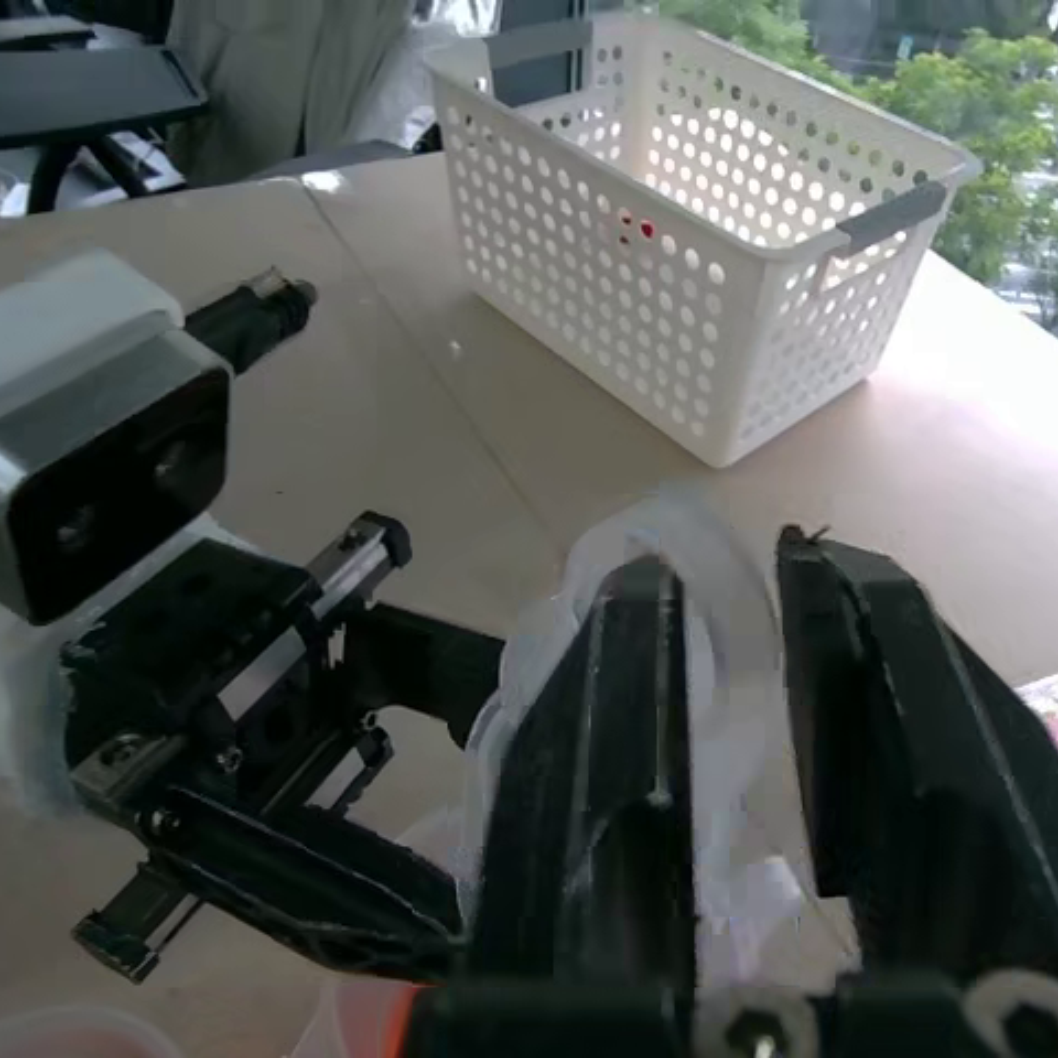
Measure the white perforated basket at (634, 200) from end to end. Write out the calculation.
Actual span ≈ 27.4 cm
Edge pixels: (434, 96), (889, 334)
Apparent span = √((889 - 434)² + (334 - 96)²) = 513 px
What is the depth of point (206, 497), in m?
0.150
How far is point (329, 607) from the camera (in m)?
0.178
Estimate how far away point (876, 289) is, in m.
0.428
